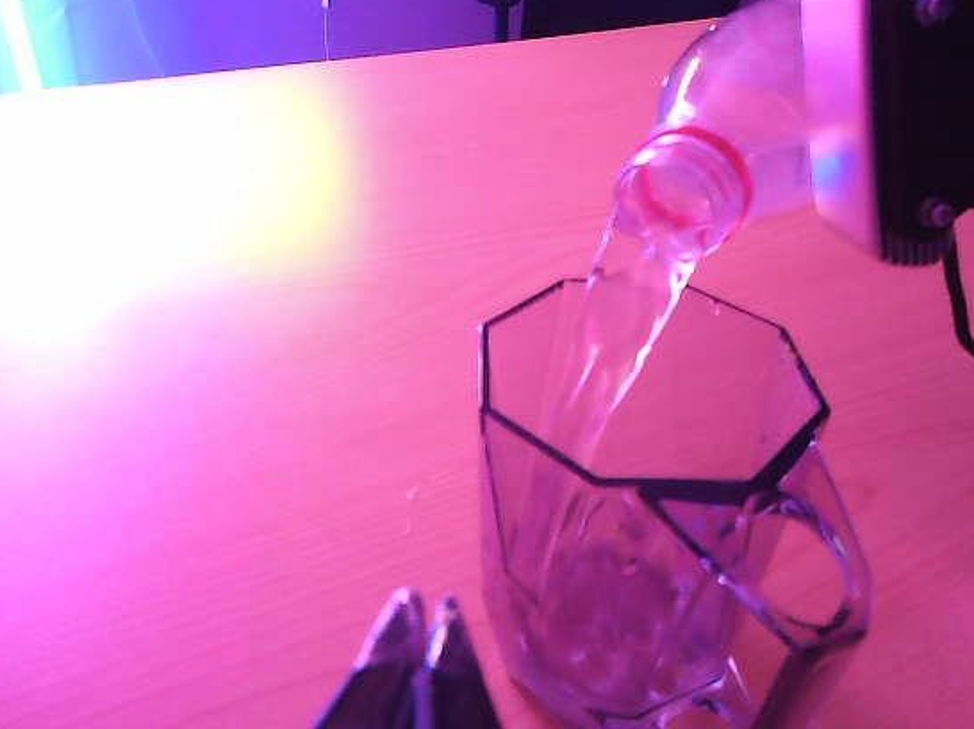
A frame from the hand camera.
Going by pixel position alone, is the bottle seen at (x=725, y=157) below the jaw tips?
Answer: No.
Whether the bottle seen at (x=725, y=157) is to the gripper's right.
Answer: yes
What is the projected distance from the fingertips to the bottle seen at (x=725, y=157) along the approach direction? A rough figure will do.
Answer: 13 centimetres in the pointing direction.
